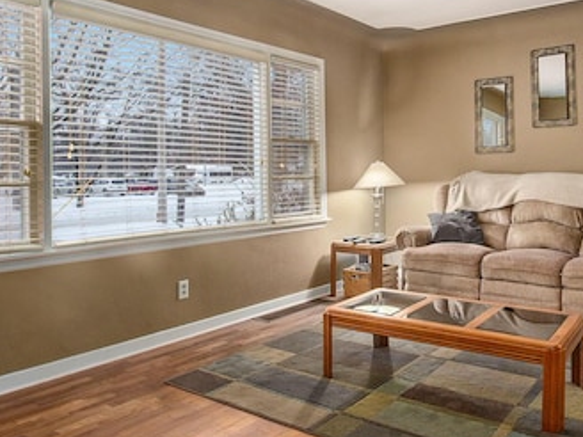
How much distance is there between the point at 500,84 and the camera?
5.01m

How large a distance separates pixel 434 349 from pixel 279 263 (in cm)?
161

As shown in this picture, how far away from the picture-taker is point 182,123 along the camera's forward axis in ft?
12.9

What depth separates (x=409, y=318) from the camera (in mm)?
2860

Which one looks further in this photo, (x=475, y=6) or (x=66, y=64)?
(x=475, y=6)

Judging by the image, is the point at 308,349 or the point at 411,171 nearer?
the point at 308,349

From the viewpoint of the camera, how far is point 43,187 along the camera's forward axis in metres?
3.25

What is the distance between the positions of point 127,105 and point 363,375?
215 cm

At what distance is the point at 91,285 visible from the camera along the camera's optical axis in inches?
137

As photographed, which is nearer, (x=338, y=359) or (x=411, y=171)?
(x=338, y=359)

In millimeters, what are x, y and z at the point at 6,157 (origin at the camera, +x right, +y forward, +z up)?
(-1455, 3111, 328)

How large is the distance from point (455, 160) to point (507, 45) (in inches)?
46.4

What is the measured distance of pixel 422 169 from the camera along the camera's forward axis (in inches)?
221

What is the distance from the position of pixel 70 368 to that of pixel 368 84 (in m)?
3.75

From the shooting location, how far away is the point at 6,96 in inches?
121

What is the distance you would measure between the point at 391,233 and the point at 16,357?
3705 mm

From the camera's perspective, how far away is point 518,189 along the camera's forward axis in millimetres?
4668

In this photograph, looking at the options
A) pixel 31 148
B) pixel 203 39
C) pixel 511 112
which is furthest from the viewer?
pixel 511 112

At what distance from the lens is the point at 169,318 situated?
390 centimetres

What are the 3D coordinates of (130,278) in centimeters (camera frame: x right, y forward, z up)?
(-97, 367, -36)

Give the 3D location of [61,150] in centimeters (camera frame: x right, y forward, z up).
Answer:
(-126, 332, 39)

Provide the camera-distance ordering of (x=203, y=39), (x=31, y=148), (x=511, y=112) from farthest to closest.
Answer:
1. (x=511, y=112)
2. (x=203, y=39)
3. (x=31, y=148)

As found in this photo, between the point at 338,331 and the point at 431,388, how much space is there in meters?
1.13
